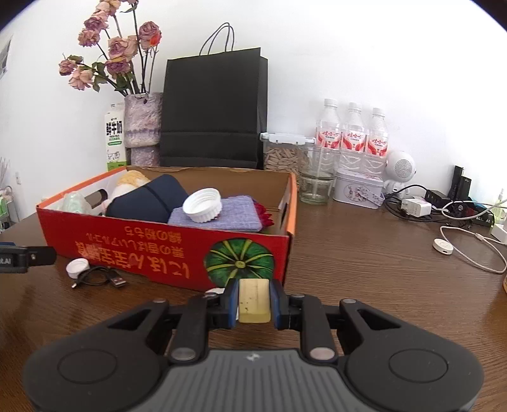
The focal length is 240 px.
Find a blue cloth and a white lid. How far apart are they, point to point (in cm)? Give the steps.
Blue cloth: pixel (228, 215), depth ~ 26.0 cm
White lid: pixel (203, 204), depth ~ 24.5 cm
Difference in the image plane ~ 2.8 cm
Depth difference = 26.0 - 24.5 = 1.5 cm
Total distance = sqrt(difference in the image plane**2 + depth difference**2) = sqrt(2.8**2 + 1.5**2) = 3.2 cm
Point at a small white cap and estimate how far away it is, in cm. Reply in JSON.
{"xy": [77, 268], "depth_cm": 21.1}
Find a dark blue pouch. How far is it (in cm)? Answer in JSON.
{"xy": [149, 200], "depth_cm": 25.9}
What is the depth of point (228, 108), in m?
0.470
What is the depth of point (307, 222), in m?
0.378
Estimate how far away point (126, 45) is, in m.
0.361
